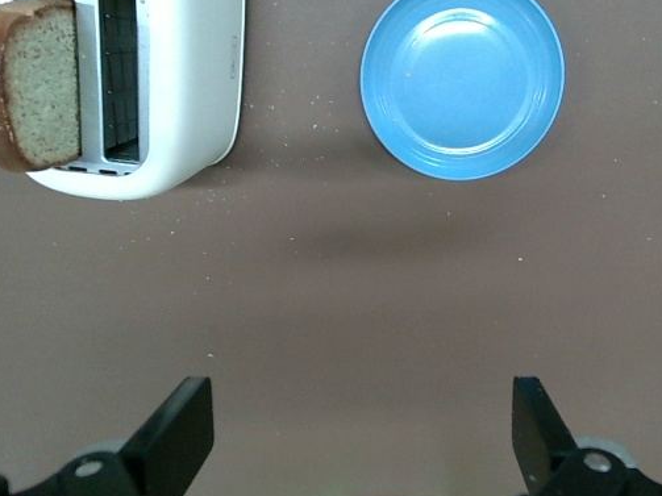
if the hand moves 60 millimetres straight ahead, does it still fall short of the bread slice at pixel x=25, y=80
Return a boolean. True
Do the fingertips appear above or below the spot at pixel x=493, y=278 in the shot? Below
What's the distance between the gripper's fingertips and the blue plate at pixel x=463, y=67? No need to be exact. 400 millimetres
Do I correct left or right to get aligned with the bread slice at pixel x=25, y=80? Left
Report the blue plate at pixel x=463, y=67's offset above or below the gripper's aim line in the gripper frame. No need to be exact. Up: 159 millimetres
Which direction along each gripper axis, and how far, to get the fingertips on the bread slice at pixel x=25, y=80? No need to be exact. Left: 213 millimetres, then up: 119 millimetres, then forward: 150 millimetres
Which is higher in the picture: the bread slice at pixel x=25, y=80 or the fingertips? The bread slice at pixel x=25, y=80
